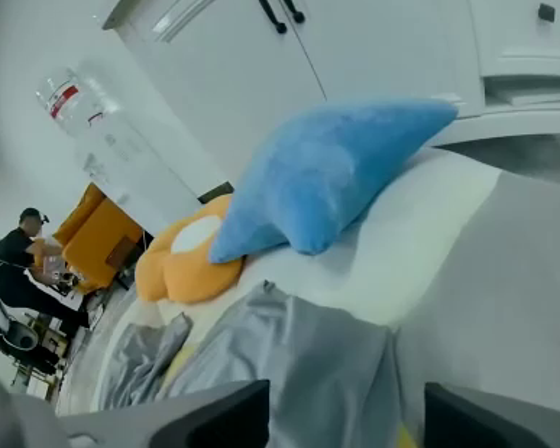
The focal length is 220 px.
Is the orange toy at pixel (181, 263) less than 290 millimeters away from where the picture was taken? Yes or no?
no

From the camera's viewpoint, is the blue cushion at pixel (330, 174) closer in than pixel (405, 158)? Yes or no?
yes

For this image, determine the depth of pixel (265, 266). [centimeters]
approx. 32.8 centimeters

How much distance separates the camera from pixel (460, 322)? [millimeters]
approx. 114 millimeters

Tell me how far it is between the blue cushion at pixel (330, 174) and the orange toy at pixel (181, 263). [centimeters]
approx. 29.6 centimeters

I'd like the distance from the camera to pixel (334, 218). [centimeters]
approx. 16.4 centimeters

